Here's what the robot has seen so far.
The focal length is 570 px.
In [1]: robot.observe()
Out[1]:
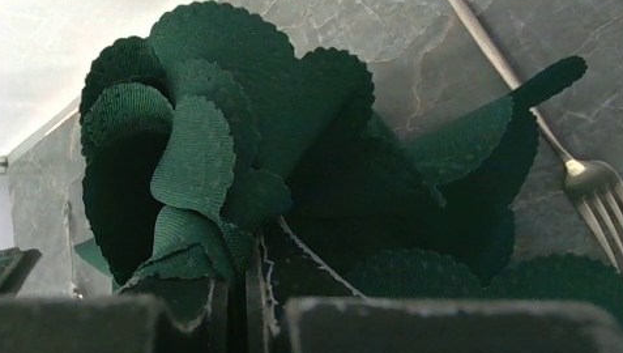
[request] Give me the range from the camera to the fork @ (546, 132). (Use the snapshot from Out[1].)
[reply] 31.8 centimeters
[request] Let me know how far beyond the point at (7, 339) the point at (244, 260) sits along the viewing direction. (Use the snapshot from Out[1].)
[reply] 6.3 centimeters
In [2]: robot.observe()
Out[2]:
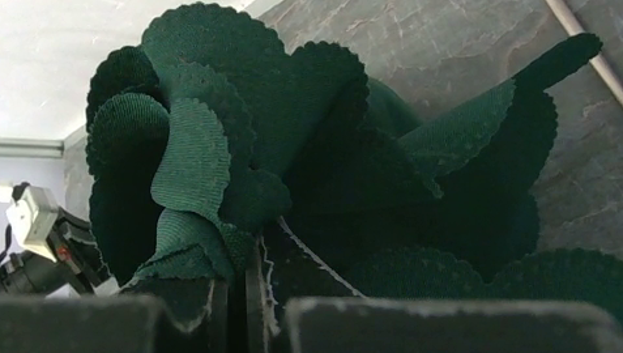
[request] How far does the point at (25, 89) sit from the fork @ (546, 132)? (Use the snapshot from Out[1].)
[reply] 64.6 centimeters
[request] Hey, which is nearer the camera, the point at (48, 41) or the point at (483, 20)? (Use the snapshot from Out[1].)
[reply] The point at (483, 20)
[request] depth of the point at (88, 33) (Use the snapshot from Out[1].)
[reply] 59.3 centimeters
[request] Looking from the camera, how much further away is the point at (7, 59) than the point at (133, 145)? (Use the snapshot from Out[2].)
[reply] 54.1 centimeters
